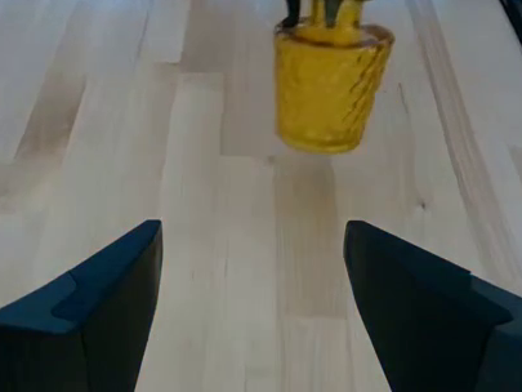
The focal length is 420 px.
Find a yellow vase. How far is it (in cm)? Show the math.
Position in the image: (331, 58)
Endpoints: (276, 67), (384, 67)
Span in the image = 384 - 276 = 108 px
Real span ~ 6.6 cm
Depth = focal length * real span / span in the image = 420 * 6.6 / 108 = 25.7 cm
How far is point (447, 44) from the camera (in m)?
0.404
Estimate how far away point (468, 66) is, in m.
0.386
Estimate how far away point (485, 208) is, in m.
0.310
